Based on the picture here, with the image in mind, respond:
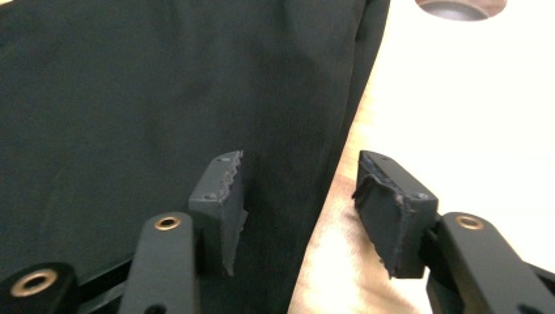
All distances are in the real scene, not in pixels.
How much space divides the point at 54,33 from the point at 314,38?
0.593 feet

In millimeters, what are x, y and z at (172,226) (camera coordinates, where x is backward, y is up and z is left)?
(-66, -16, 25)

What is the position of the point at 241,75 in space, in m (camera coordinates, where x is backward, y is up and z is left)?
(-0.160, 0.046, 0.020)

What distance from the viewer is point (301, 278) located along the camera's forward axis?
0.10 meters

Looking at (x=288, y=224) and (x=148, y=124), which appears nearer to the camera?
(x=288, y=224)

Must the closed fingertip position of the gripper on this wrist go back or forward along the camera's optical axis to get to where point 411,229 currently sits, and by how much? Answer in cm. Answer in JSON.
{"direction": "back", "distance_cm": 4.2}

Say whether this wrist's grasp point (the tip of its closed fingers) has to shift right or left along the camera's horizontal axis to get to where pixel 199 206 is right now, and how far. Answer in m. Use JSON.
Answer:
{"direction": "left", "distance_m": 0.028}

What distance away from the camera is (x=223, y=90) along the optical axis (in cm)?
15.7

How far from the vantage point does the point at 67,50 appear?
0.617 ft

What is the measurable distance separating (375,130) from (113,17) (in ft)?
0.62

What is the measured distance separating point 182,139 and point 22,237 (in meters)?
0.08

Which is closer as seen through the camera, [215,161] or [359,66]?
[215,161]

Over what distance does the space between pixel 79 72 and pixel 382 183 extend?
194mm

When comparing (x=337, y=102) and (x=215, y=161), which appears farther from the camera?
(x=337, y=102)

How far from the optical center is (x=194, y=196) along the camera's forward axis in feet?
0.24

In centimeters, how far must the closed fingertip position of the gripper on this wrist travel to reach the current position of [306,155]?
1.1

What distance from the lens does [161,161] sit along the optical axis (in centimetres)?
13.6

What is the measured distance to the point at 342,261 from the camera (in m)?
0.12

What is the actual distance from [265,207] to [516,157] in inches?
4.24

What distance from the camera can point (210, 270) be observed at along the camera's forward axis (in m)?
0.07

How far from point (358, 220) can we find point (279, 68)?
0.09 meters

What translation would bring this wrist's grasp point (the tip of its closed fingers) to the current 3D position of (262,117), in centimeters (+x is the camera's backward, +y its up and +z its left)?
(-2.7, 2.6, 1.6)

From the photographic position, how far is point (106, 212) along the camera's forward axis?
0.12 metres

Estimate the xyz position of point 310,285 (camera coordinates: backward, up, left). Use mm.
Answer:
(-95, -43, -11)

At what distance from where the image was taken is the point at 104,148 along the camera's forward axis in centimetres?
14.7
